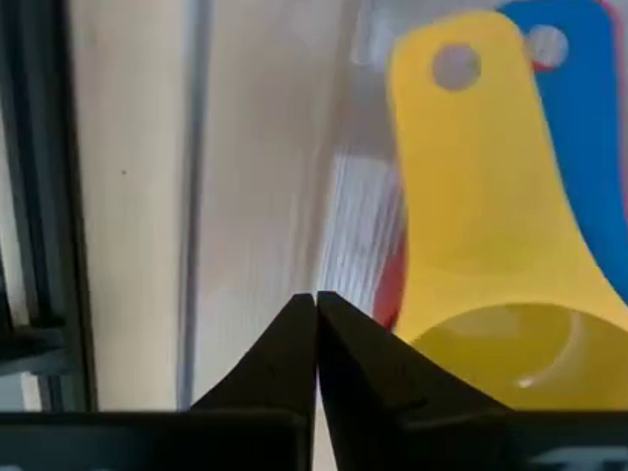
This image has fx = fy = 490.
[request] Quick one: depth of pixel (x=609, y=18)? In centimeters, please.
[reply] 15.0 cm
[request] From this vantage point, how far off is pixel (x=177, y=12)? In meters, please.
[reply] 0.166 m
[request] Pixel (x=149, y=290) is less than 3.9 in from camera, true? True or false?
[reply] false
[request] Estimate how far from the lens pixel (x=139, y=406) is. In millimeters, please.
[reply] 246 mm
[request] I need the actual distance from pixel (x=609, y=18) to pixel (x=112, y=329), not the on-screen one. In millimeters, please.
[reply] 226 mm
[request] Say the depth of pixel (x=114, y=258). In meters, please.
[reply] 0.211 m
